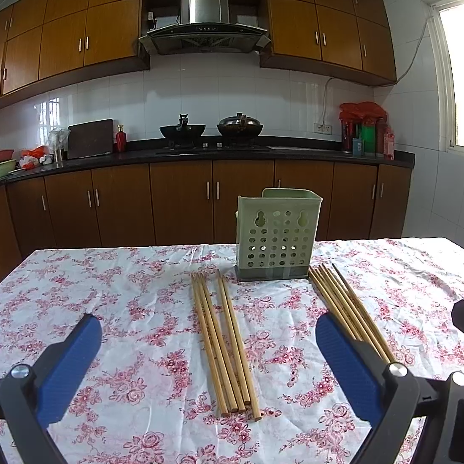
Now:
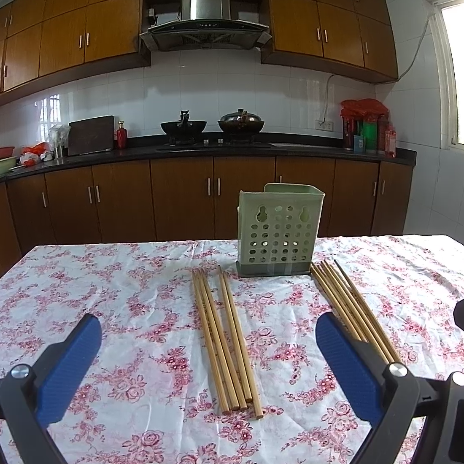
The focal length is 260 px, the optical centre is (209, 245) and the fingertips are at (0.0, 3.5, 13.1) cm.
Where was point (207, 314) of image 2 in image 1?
[206, 317]
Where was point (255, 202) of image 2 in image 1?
[253, 207]
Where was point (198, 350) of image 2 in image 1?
[197, 353]
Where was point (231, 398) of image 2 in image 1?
[230, 401]
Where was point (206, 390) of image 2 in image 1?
[205, 393]
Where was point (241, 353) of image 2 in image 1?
[240, 356]
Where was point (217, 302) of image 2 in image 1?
[216, 306]
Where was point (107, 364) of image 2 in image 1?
[108, 367]
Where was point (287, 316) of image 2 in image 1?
[285, 319]
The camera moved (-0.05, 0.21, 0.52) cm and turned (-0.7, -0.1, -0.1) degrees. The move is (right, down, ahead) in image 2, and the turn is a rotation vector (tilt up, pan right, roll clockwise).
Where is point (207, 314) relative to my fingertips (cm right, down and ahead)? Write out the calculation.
Same point in image 1: (206, 317)
Lens distortion: small
With the camera's turn undone = (206, 317) rotated by (0.7, 0.1, 0.1) degrees = (206, 314)
Parallax in x = 206 - 207 = -1 px, too small to triangulate
Depth by eye ≈ 33.0 cm
Right of the camera ≈ -0.3 cm
Down from the camera ≈ 9.0 cm
From the fingertips = (right, down, depth) - fingertips = (-0.3, 9.0, 33.0) - (0.0, 3.5, 13.1) = (-0.3, 5.5, 19.9) cm
Would closing now pinch that exact spot? no
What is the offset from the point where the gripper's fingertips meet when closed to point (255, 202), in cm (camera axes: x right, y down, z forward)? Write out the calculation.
Same point in image 1: (253, 207)
Lens distortion: small
With the camera's turn undone = (253, 207) rotated by (0.7, 0.1, 0.1) degrees = (254, 204)
Parallax in y = 204 - 202 = 2 px, too small to triangulate
Depth by eye ≈ 36.1 cm
Right of the camera = (x - centre x) * depth / focal length = (255 - 209) * 36.1 / 260 = 6.4 cm
Down from the camera = (y - centre y) * depth / focal length = (202 - 245) * 36.1 / 260 = -6.0 cm
From the fingertips = (right, down, depth) - fingertips = (6.4, -6.0, 36.1) - (0.0, 3.5, 13.1) = (6.4, -9.5, 23.0) cm
Would closing now pinch that exact spot? no
